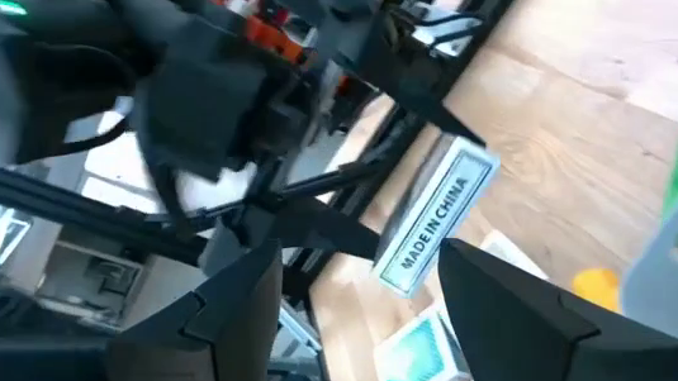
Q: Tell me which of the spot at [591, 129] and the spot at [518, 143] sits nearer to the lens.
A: the spot at [591, 129]
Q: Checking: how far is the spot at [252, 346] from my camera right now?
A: 7.6 cm
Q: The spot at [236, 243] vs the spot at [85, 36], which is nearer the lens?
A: the spot at [85, 36]
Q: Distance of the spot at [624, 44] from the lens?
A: 34.1 cm
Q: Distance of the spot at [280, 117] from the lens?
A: 18.6 cm
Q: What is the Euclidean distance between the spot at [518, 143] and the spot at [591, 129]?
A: 6.7 cm
